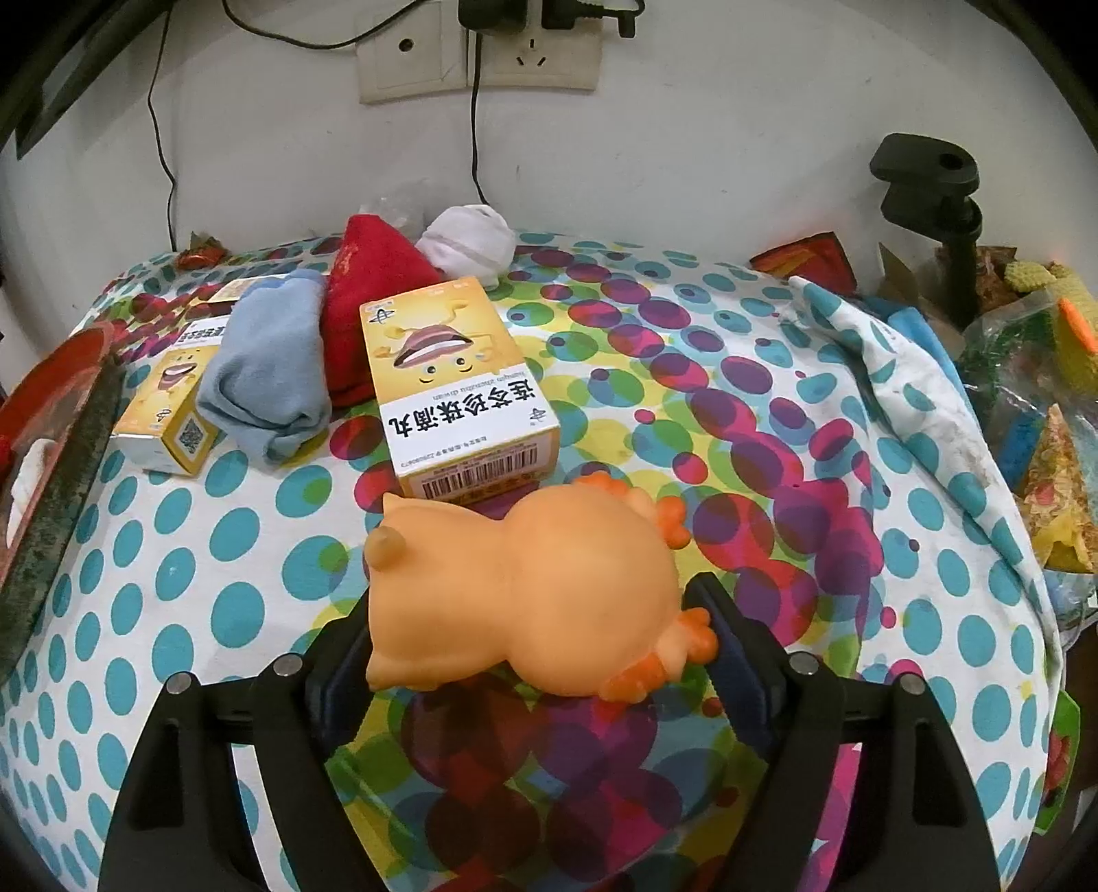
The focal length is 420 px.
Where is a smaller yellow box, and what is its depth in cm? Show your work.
Position in the image: (471, 423)
Edge pixels: (380, 412), (531, 373)
Apparent size = sqrt((531 - 380)^2 + (412 - 373)^2) = 156 px
Real size ≈ 4.8 cm
Distance from the camera = focal length * real size / apparent size = 420 * 4.8 / 156 = 12.9 cm
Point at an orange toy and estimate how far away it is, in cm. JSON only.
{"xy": [566, 589], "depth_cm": 8.2}
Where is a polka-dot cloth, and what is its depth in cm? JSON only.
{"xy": [840, 484], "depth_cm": 13.1}
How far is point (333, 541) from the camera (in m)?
0.128
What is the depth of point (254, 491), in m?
0.138
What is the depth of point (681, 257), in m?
0.264
